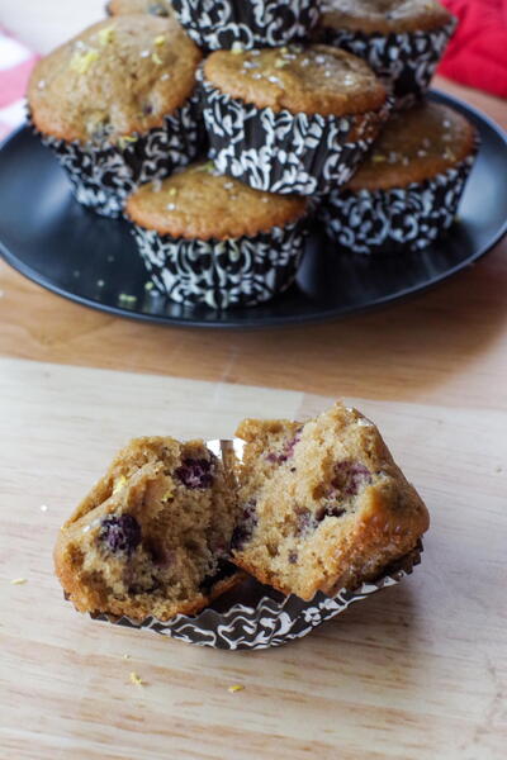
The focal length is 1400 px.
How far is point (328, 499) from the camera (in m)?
0.372
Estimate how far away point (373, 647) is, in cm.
38.7
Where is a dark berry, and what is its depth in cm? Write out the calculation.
Location: (245, 527)
Opposite edges: (237, 549), (254, 502)
Size in the image = √((254 - 237)² + (549 - 502)²) = 50 px
Real size ≈ 1.4 cm
Depth = focal length · real size / size in the image = 1400 · 1.4 / 50 = 39.2 cm
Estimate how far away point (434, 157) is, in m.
0.529
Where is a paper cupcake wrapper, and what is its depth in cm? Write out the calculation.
Location: (266, 616)
Opposite edges: (94, 618), (418, 563)
Size in the image = √((418 - 94)² + (618 - 563)²) = 329 px
Real size ≈ 8.7 cm
Depth = focal length · real size / size in the image = 1400 · 8.7 / 329 = 37.0 cm
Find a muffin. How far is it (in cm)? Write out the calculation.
Location: (119, 107)
Opposite edges: (84, 203), (150, 15)
Size in the image = √((150 - 84)² + (203 - 15)²) = 199 px
Real size ≈ 7.5 cm
Depth = focal length · real size / size in the image = 1400 · 7.5 / 199 = 52.8 cm
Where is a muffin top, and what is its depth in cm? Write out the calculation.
Location: (209, 207)
Opposite edges: (127, 203), (306, 210)
Size in the image = √((306 - 127)² + (210 - 203)²) = 179 px
Real size ≈ 6.3 cm
Depth = focal length · real size / size in the image = 1400 · 6.3 / 179 = 49.3 cm
